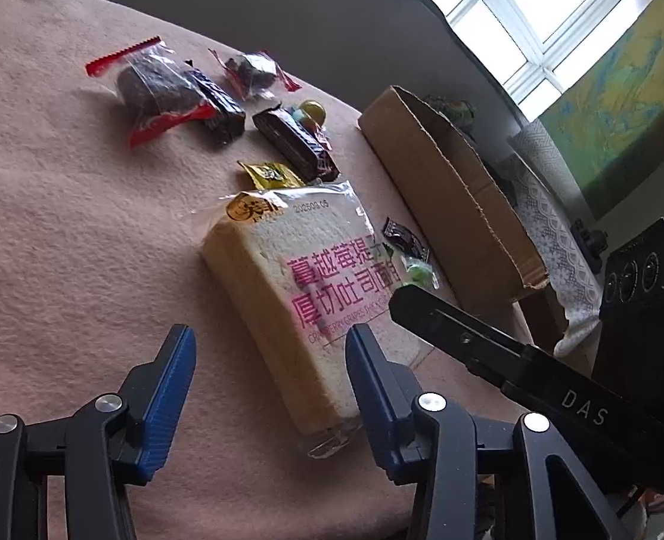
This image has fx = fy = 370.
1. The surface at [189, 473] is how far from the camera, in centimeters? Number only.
11.3
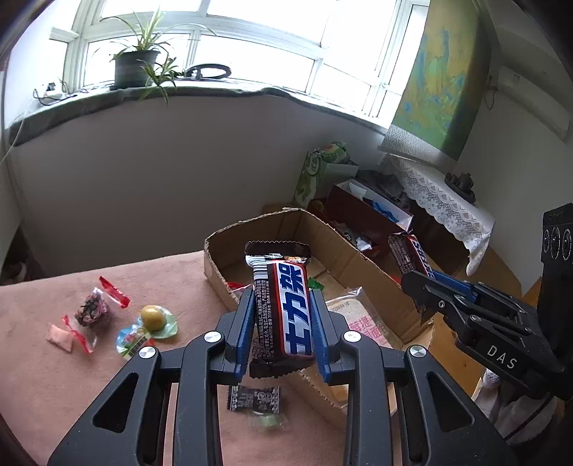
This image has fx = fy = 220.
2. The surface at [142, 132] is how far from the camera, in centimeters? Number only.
46.6
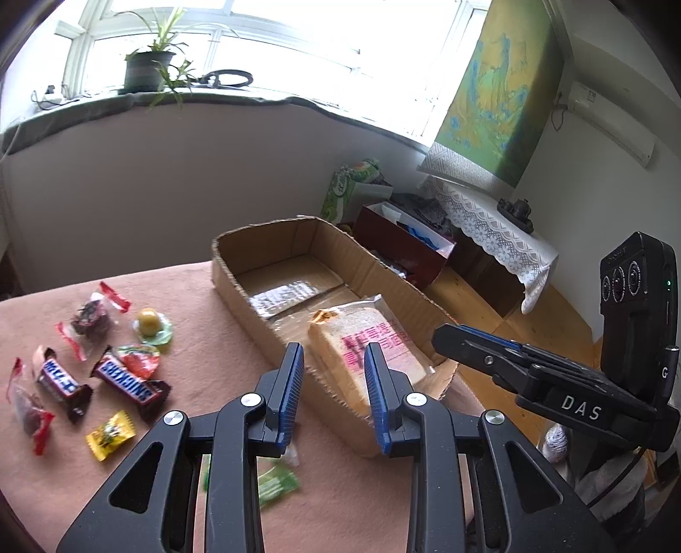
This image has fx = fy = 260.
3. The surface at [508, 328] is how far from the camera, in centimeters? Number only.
91.5
